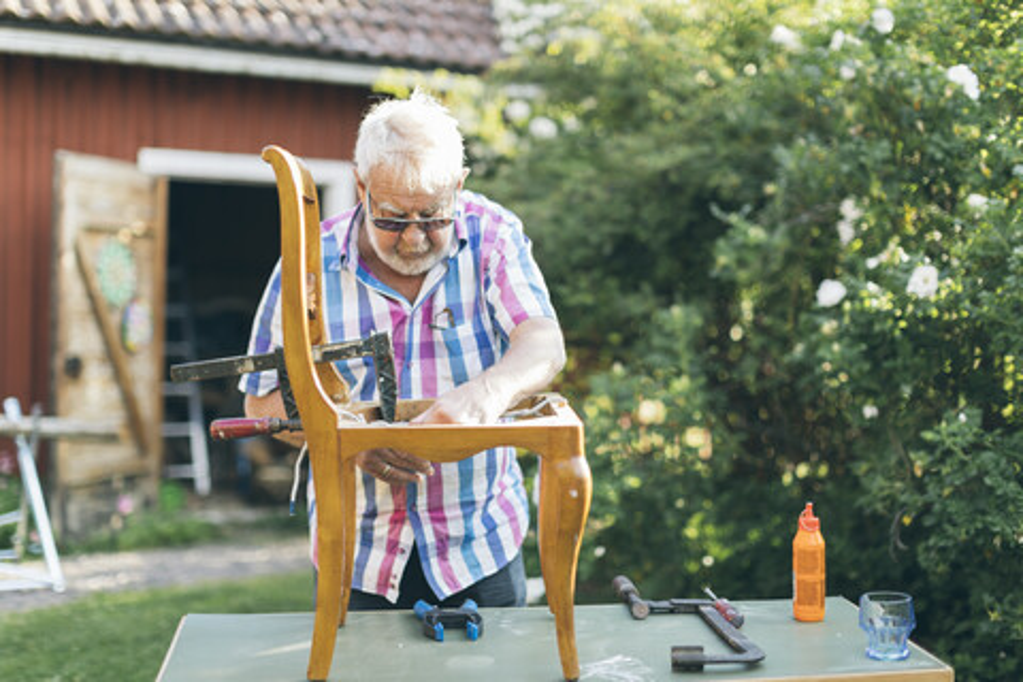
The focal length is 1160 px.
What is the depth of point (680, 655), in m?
2.506
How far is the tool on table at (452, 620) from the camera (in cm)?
246.5
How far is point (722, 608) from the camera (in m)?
2.552
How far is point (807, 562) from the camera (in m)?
2.574
